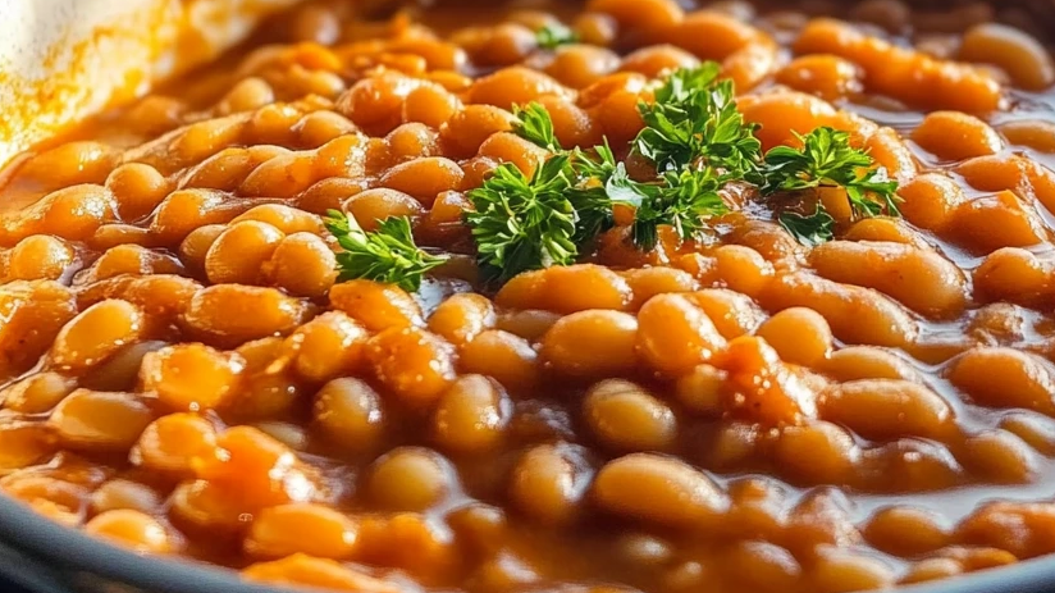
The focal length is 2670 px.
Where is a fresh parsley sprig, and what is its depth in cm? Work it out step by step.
Position in the image: (665, 179)
Edges: (462, 214), (864, 153)
Apparent span = √((864 - 462)² + (214 - 153)²) = 407 px
Actual span ≈ 5.8 cm
Distance = focal length · actual span / apparent span = 2670 · 5.8 / 407 = 38.0 cm
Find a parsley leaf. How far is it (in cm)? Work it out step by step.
Position in the image: (830, 172)
Edges: (767, 154), (895, 190)
Apparent span = √((895 - 767)² + (190 - 154)²) = 133 px
Actual span ≈ 1.9 cm
Distance = focal length · actual span / apparent span = 2670 · 1.9 / 133 = 38.1 cm
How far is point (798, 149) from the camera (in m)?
0.39
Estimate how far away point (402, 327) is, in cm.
35.5
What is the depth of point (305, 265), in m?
0.37
